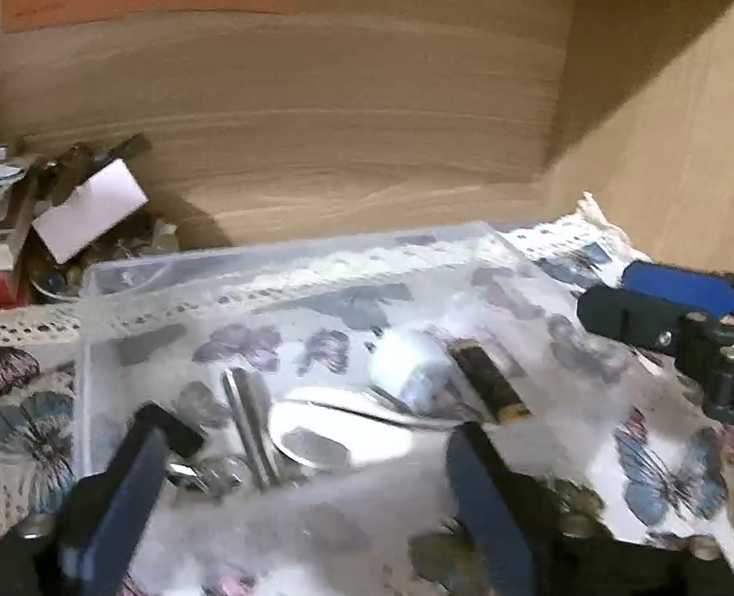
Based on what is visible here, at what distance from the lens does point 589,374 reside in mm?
321

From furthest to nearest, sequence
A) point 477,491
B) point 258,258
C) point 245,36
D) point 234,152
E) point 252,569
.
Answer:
point 234,152, point 245,36, point 258,258, point 252,569, point 477,491

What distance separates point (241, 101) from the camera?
335mm

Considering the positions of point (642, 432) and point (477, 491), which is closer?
point (477, 491)

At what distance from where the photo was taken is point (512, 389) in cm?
28.9

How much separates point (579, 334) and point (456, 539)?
0.214m

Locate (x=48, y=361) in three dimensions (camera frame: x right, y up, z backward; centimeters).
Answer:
(-18.8, -3.8, -23.9)

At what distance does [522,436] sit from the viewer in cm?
26.7

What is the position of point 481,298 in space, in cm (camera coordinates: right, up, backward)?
(9.1, 0.0, -37.7)

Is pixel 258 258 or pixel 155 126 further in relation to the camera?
pixel 155 126

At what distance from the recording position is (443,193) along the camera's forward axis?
47.7cm

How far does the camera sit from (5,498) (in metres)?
0.170

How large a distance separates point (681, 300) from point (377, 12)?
307mm

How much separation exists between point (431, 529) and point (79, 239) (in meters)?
0.260

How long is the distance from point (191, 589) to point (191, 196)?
289 mm

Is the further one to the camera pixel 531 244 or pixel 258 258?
pixel 531 244

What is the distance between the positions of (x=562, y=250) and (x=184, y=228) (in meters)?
0.354

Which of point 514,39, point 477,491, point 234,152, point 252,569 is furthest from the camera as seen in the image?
point 514,39

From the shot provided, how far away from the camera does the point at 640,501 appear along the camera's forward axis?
234 mm

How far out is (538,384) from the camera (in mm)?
306

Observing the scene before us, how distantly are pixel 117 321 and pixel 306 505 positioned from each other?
16.0 centimetres

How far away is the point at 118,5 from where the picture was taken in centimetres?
25.0

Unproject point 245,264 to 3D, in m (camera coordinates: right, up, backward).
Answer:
(-0.071, 0.020, -0.273)
